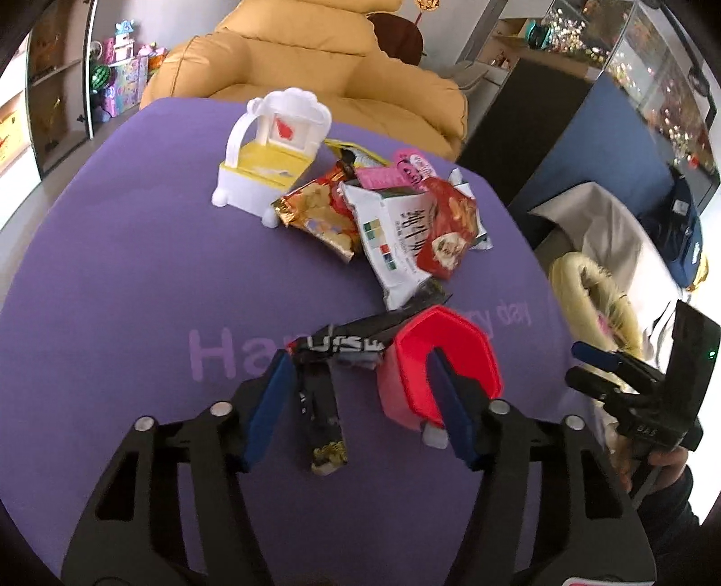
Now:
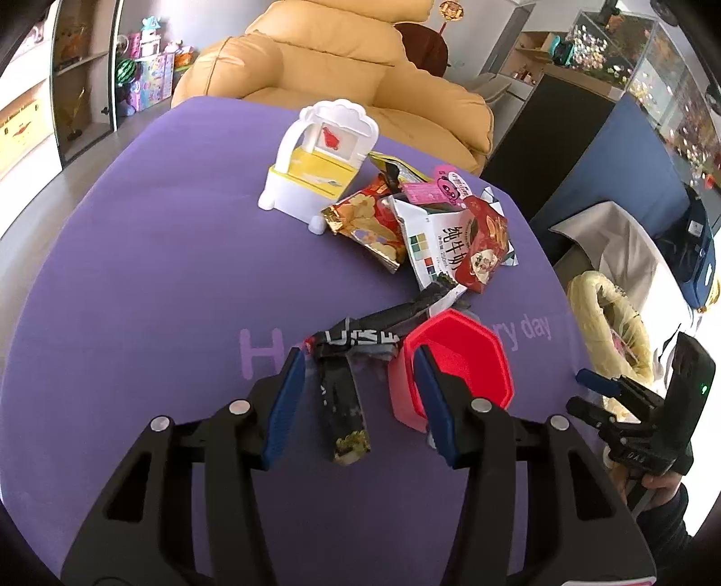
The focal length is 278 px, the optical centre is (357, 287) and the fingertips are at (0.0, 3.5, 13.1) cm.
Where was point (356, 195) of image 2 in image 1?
[309, 184]
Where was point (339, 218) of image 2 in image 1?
[290, 210]
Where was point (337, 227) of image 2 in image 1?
[289, 219]
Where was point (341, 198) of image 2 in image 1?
[292, 188]
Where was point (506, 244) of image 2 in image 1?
[475, 226]
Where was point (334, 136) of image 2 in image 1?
[288, 127]
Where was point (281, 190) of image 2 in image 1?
[233, 185]
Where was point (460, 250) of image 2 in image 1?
[423, 235]
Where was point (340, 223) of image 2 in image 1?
[292, 215]
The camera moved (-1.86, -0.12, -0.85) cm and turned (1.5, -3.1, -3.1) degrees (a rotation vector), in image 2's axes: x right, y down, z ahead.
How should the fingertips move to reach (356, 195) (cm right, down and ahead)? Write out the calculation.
Match in image 1: (309, 184)
Lens distortion: too large to triangulate
Estimated depth ≈ 19.3 cm
Right of the camera ≈ -0.1 cm
Down from the camera ≈ -6.7 cm
Offset = (right, down, depth) − fingertips = (-0.1, -6.7, 19.3) − (0.0, 3.5, 13.1) = (-0.1, -10.2, 6.2) cm
If I closed now, would that point be between the fingertips? no
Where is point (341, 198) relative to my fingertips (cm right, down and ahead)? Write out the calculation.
Match in image 1: (292, 188)
Lens distortion: too large to triangulate
Estimated depth ≈ 19.5 cm
Right of the camera ≈ -1.2 cm
Down from the camera ≈ -6.6 cm
Offset = (right, down, depth) − fingertips = (-1.2, -6.6, 19.5) − (0.0, 3.5, 13.1) = (-1.2, -10.1, 6.4) cm
If I closed now, would that point be between the fingertips? no
